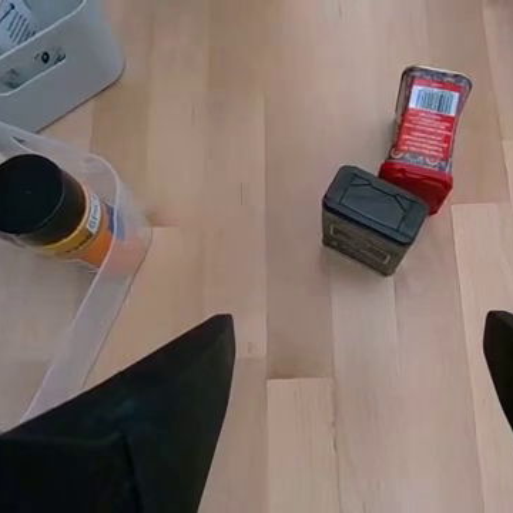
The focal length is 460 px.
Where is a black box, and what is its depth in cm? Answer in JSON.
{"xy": [375, 214], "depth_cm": 26.8}
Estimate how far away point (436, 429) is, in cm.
31.2
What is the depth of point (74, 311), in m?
0.338
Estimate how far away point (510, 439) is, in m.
0.309
